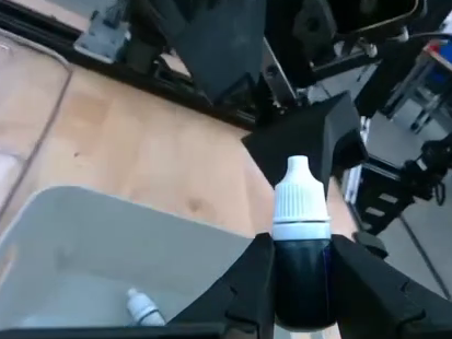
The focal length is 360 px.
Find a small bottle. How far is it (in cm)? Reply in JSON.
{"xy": [301, 218], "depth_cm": 9.7}
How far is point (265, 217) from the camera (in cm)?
44.2
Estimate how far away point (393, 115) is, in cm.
477.1
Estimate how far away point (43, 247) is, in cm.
23.3
